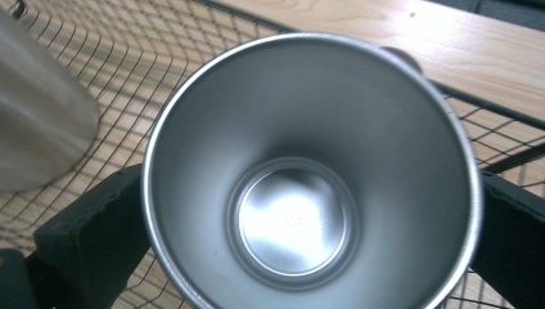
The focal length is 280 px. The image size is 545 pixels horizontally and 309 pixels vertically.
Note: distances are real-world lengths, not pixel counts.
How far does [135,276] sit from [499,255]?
169 mm

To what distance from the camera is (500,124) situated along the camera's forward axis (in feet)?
0.620

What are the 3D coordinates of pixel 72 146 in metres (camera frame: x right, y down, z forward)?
(-0.126, -0.005, 0.175)

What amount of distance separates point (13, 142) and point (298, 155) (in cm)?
14.9

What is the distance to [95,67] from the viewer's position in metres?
0.216

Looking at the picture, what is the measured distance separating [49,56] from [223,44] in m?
0.111

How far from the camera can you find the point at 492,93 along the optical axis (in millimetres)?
199

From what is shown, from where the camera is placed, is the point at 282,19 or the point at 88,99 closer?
the point at 88,99

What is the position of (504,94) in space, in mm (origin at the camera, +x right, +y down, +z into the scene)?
(166, -42, 198)

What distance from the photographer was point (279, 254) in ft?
0.343

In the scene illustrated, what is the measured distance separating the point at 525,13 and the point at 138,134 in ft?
4.835

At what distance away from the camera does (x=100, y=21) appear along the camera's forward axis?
0.233 metres

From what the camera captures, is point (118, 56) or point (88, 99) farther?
point (118, 56)

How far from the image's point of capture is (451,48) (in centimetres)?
21.5

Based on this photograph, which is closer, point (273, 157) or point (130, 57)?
point (273, 157)

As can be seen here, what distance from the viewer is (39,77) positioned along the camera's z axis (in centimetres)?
14.6

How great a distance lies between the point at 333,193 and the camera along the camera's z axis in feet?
0.367

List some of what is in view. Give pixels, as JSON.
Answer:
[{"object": "mesh", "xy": [135, 58]}]
